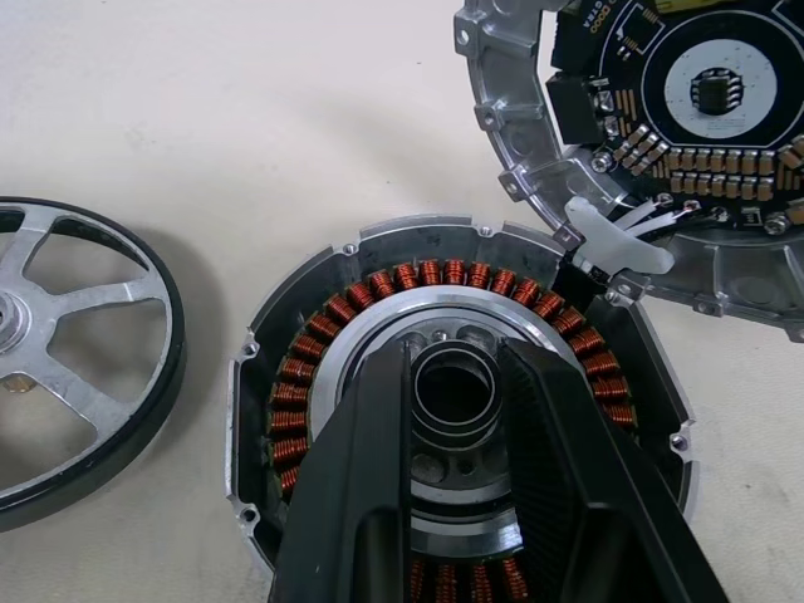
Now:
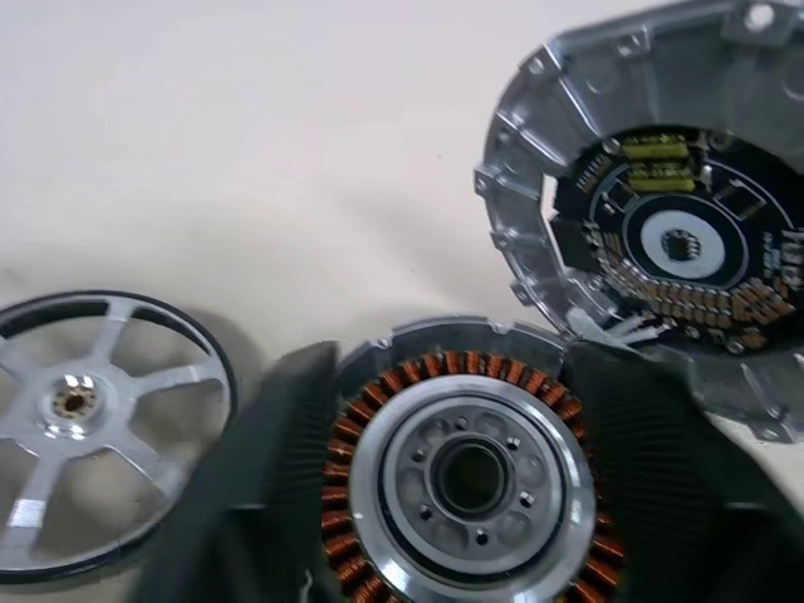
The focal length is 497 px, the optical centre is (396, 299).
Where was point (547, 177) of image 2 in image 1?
[546, 16]
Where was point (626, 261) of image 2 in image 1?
[641, 127]
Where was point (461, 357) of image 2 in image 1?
[441, 266]
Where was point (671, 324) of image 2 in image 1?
[693, 207]
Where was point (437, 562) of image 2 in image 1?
[412, 492]
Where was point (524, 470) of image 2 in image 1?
hidden
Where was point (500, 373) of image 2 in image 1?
[486, 283]
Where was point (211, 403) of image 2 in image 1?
[155, 329]
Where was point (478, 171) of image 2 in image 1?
[458, 17]
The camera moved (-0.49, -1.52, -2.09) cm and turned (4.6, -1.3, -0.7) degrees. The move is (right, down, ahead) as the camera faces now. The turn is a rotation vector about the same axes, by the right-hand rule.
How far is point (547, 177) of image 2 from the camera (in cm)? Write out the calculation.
In image 1: (546, 16)
Lens distortion: small
Corrected for the turn = (546, 16) rotated by (-4.6, 1.3, 0.7) degrees = (555, 67)
Disparity in y = 67 - 177 = -110 px
Pixels from centre = 67 - 299 = -232 px
Depth = (focal length * move down - pixels from centre * move ahead) / disparity = (497 * (-1.52) - (-232) * (-2.09)) / (-110) = (-755.44 - 484.88) / (-110) = -1240.32 / (-110) = 11.3 cm
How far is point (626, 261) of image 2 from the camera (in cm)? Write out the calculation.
In image 1: (641, 127)
Lens distortion: small
Corrected for the turn = (641, 127) rotated by (-4.6, 1.3, 0.7) degrees = (651, 172)
Disparity in y = 172 - 261 = -89 px
Pixels from centre = 172 - 299 = -127 px
Depth = (focal length * move down - pixels from centre * move ahead) / disparity = (497 * (-1.52) - (-127) * (-2.09)) / (-89) = (-755.44 - 265.43) / (-89) = -1020.87 / (-89) = 11.5 cm
